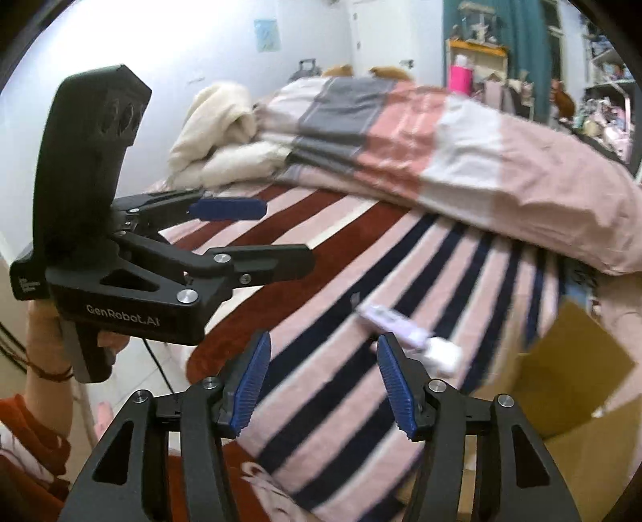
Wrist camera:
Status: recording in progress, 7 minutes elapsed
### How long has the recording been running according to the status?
It has been running for 7 minutes.

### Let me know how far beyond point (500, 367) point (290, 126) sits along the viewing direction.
33.8 cm

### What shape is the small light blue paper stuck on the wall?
It is roughly rectangular.

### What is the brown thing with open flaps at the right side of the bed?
It is an open cardboard box.

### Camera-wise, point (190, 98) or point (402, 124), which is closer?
Point (402, 124)

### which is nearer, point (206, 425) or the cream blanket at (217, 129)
Point (206, 425)

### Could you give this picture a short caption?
A black robotic gripper with blue pads reaches over a bed with striped bedding in a cluttered bedroom.

